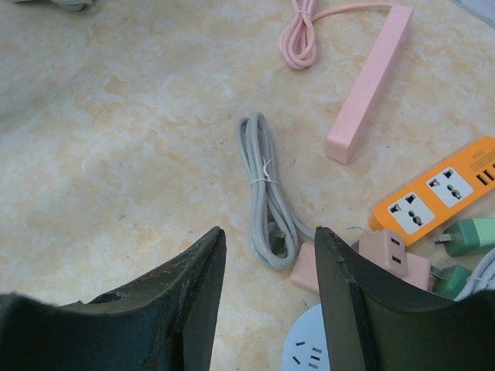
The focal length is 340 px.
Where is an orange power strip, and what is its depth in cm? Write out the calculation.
Position in the image: (421, 206)
Endpoints: (429, 171), (457, 212)
Span in pixels = √((457 − 429)² + (212 − 171)²) = 50 px
Real span ≈ 4.8 cm
Distance = focal length × real span ÷ span in pixels = 340 × 4.8 ÷ 50 = 32.6 cm
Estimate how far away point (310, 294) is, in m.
0.33
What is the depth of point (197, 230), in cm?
36.2
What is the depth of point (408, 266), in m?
0.29
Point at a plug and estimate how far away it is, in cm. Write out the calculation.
Position in the image: (472, 236)
Endpoints: (472, 219), (475, 253)
Span in pixels = √((475 − 472)² + (253 − 219)²) = 34 px
Real span ≈ 3.1 cm
Distance = focal length × real span ÷ span in pixels = 340 × 3.1 ÷ 34 = 31.0 cm
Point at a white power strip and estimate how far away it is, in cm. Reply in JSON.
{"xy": [304, 348], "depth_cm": 26.9}
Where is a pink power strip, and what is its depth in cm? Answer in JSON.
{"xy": [359, 103], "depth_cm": 36.3}
